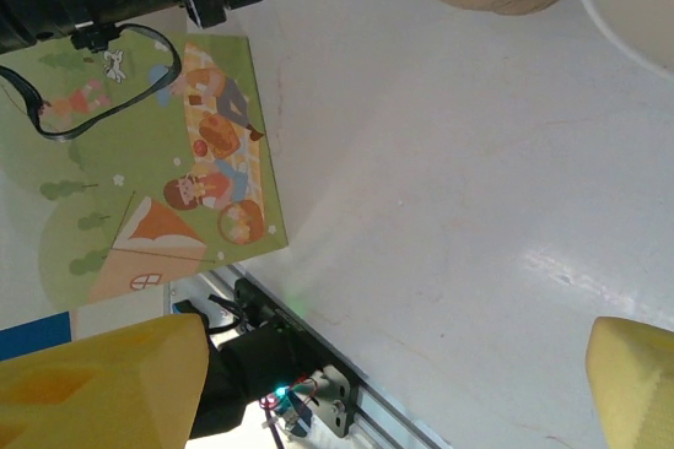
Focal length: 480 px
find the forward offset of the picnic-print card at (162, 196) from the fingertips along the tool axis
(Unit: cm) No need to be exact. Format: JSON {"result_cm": 27}
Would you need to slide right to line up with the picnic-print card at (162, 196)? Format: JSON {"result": false}
